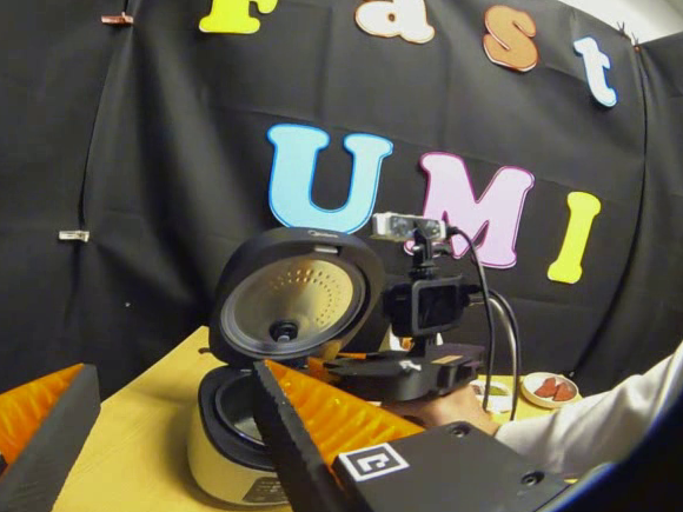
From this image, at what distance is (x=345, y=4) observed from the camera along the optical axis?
882mm

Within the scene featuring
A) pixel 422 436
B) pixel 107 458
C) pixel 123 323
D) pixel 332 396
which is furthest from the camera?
pixel 123 323

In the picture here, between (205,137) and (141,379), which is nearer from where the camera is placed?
(141,379)

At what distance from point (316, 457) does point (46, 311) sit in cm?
105.7

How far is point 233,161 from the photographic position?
3.098ft

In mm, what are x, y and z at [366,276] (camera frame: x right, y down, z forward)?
(37, 32, 529)

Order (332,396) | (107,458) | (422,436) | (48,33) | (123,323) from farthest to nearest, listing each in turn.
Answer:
(123,323), (48,33), (107,458), (332,396), (422,436)

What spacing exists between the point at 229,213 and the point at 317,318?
0.546 metres

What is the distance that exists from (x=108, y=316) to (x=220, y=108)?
2.561 ft

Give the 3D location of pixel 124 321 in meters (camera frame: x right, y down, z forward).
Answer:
(-0.641, 0.255, 1.006)

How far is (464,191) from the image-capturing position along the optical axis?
1014 mm

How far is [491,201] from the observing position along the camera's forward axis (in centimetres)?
102.2

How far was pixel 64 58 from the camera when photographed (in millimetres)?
610

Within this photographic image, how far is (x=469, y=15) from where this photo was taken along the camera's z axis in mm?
919

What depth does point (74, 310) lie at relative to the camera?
36.29 inches

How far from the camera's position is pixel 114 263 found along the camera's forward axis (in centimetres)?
95.2

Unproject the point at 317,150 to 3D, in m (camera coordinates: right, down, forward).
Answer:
(-0.054, -0.312, 0.960)

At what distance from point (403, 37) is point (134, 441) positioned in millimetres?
1240

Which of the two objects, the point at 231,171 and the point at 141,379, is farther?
the point at 231,171

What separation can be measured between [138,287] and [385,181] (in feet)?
2.567

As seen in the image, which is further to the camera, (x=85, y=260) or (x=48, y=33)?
(x=85, y=260)

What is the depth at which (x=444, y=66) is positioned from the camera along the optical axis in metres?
0.946

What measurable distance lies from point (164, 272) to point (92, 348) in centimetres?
37.9
